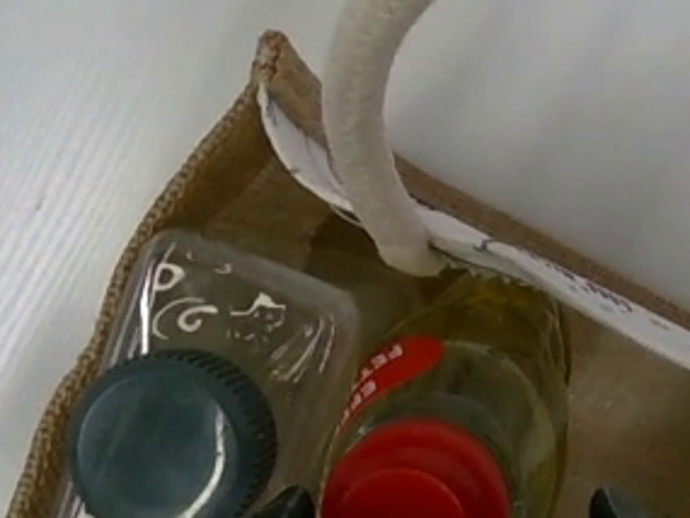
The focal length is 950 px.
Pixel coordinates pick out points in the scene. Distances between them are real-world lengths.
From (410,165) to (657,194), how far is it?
0.287ft

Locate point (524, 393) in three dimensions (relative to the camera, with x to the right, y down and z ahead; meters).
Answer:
(0.034, 0.026, 0.178)

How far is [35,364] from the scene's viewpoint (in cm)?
36.7

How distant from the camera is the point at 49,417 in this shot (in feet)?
0.644

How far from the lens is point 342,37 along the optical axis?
0.137 m

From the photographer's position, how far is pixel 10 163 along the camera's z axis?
1.216 feet

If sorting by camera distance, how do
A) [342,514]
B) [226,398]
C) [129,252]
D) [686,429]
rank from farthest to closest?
[686,429], [129,252], [226,398], [342,514]

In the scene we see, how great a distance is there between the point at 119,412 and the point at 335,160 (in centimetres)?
5.8

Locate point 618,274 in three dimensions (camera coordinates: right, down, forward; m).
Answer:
(0.096, 0.005, 0.327)

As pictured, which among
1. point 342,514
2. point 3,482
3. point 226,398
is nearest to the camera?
point 342,514

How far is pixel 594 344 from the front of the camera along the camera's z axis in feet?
1.065

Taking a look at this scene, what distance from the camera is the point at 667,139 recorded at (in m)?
0.326

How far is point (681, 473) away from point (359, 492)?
0.218 meters

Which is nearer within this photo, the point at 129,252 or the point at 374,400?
the point at 374,400

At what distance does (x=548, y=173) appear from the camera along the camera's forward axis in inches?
13.12

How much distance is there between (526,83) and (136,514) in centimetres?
22.2

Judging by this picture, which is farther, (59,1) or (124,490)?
(59,1)

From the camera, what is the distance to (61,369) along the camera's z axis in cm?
36.5

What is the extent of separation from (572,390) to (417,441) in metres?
0.195

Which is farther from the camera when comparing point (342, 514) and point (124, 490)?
point (124, 490)

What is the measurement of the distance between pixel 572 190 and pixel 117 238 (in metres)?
0.166

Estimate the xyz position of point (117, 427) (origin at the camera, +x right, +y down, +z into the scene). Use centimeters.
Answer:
(-4.0, 3.0, 17.1)

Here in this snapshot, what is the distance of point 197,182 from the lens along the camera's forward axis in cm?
19.5
